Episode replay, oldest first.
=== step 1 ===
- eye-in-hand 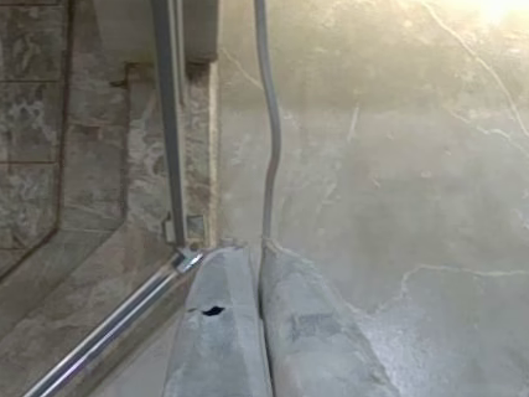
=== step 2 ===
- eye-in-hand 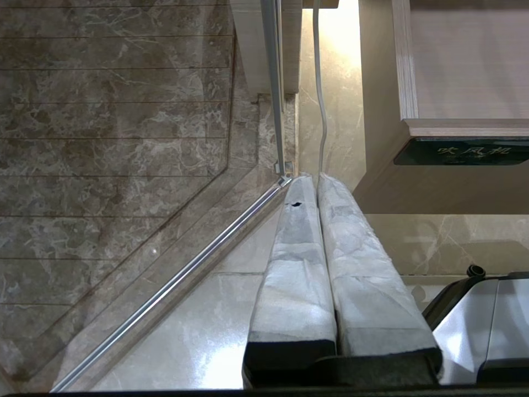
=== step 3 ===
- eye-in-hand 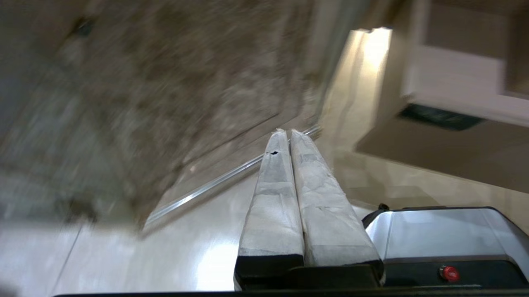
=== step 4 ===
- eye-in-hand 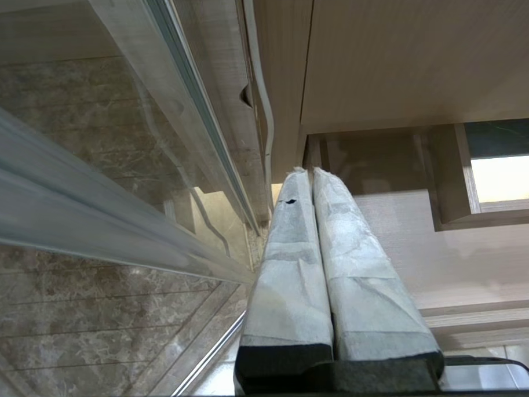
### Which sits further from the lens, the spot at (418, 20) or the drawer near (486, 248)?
drawer near (486, 248)

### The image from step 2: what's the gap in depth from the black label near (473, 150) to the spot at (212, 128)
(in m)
0.443

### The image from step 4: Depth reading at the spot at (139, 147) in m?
1.013

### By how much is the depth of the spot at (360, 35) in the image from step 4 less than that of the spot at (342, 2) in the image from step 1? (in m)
0.431

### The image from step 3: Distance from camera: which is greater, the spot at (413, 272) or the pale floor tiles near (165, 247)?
pale floor tiles near (165, 247)

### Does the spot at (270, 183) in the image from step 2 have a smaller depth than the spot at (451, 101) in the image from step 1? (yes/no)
Yes

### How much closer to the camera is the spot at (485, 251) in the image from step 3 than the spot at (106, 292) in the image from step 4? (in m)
0.465

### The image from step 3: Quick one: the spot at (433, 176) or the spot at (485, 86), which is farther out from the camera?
spot at (433, 176)

